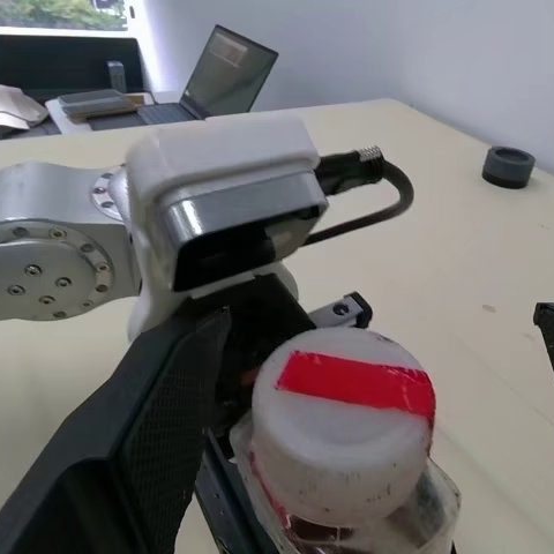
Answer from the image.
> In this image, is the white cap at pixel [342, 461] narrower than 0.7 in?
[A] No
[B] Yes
[A]
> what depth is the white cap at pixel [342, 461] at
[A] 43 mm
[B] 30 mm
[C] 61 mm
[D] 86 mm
[D]
